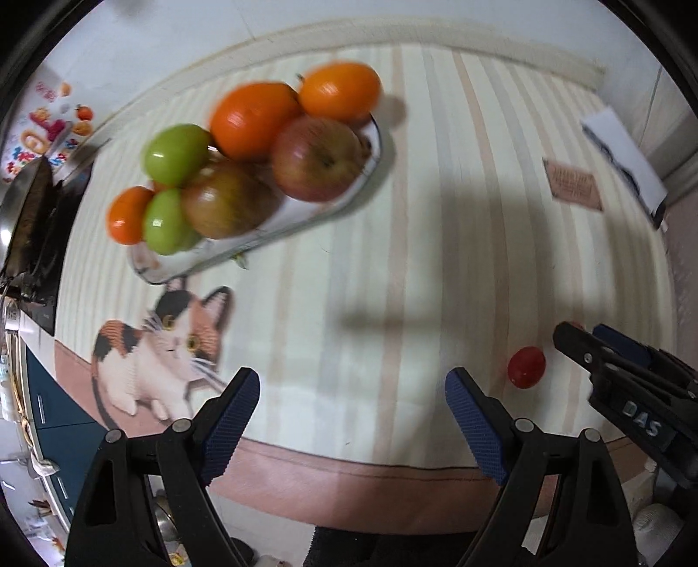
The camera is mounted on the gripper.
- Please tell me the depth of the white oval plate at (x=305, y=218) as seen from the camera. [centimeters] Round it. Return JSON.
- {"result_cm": 19}
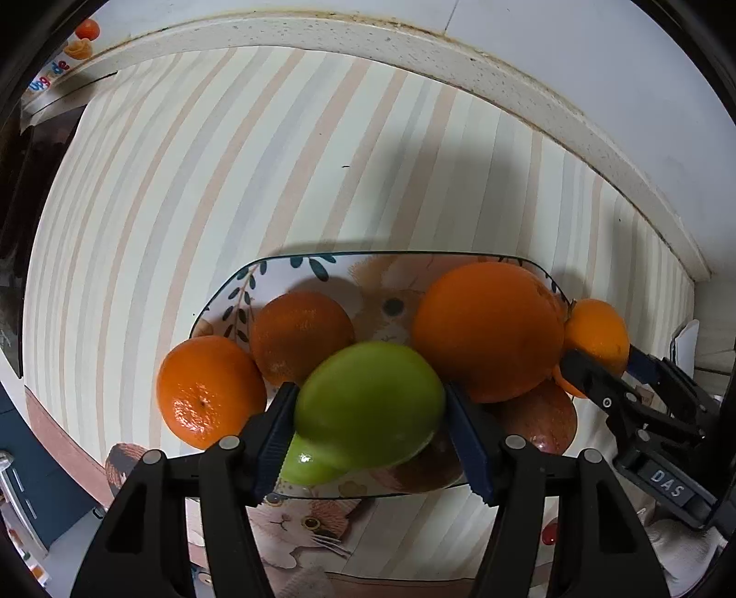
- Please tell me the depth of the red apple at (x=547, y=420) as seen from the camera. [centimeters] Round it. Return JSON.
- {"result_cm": 13}
